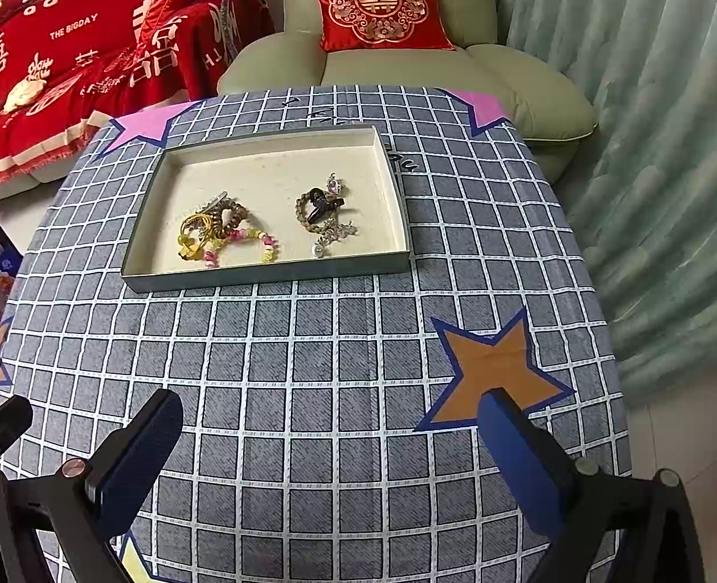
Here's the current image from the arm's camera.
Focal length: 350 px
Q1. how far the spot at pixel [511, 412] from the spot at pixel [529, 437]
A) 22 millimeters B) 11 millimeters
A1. B

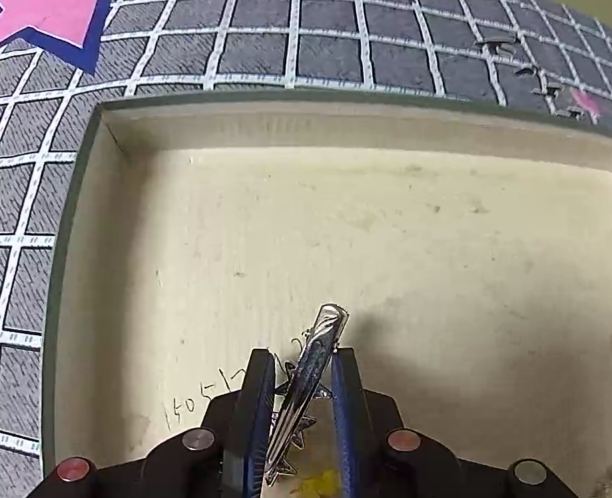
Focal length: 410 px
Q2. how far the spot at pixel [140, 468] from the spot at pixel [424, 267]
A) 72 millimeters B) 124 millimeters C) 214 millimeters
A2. B

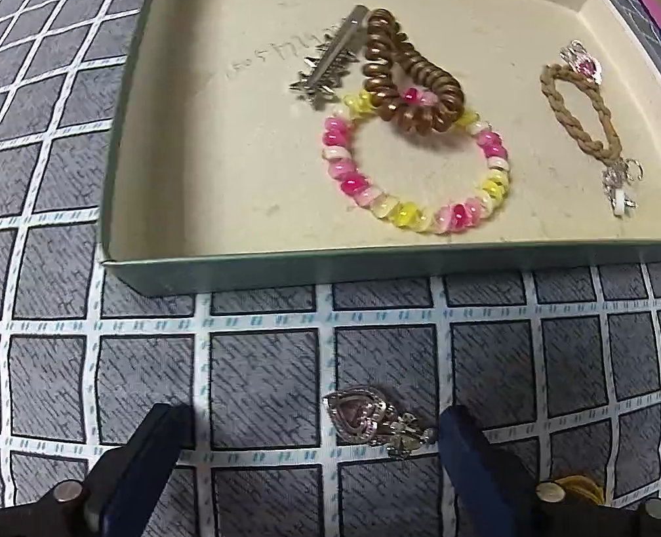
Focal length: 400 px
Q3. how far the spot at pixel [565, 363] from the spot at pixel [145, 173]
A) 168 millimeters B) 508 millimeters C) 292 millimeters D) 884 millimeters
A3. A

